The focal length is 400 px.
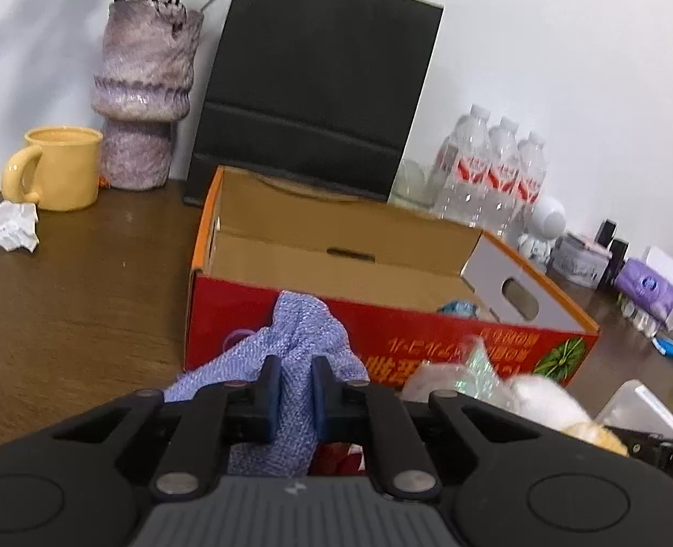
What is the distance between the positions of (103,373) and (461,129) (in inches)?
23.15

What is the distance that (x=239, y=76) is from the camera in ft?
1.395

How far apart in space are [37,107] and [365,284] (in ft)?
1.866

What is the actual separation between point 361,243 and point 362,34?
0.256 metres

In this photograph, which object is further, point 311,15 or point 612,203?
point 612,203

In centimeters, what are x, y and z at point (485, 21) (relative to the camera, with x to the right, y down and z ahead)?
(25.4, -40.3, 53.4)

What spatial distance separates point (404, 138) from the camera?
1.595ft

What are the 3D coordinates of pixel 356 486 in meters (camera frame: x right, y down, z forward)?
(0.004, 0.035, 0.060)

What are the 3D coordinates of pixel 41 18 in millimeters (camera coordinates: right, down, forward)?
(-444, -397, 405)

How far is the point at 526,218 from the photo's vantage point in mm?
663

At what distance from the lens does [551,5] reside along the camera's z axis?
0.527 m

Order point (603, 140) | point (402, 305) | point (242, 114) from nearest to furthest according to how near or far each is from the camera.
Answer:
point (402, 305) → point (242, 114) → point (603, 140)

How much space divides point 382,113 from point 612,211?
638 mm

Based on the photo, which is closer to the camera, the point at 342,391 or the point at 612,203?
the point at 342,391

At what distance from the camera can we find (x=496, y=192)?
24.32 inches

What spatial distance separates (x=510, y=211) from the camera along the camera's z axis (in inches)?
25.49

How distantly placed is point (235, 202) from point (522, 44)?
55.5cm

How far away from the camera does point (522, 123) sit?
24.68 inches

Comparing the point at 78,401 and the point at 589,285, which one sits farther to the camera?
the point at 589,285

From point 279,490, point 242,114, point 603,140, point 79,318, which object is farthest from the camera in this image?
point 603,140

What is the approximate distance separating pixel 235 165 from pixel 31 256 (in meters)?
0.267

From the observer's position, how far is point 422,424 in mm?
90

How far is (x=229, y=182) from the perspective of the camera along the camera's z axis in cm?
39.9
